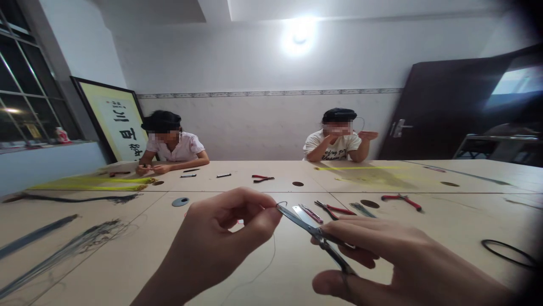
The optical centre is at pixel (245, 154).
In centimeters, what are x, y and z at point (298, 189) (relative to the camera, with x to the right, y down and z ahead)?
(24.4, 21.8, 62.1)

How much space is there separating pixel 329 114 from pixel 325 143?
0.291 m

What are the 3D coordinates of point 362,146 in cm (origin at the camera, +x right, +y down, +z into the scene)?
(77.3, -6.0, 89.1)

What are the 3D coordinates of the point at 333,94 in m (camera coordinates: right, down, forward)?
(1.180, -1.060, 1.808)

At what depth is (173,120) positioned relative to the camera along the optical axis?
3.001 ft

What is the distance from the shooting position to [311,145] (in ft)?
3.656

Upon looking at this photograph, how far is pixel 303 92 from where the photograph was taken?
1807mm

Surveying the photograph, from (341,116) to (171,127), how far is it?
46.90 inches

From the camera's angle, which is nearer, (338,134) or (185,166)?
(338,134)

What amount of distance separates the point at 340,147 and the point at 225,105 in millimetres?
1635

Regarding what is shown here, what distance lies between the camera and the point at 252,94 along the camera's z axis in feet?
6.142

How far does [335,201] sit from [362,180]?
0.331 m

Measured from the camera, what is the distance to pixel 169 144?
104.7 cm

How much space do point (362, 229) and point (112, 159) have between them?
2.534 meters

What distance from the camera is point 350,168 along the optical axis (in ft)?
2.888

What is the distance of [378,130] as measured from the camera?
200.4cm

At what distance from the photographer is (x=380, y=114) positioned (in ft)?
6.121

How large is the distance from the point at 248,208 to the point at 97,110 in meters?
2.322

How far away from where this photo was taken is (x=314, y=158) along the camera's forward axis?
3.434 ft
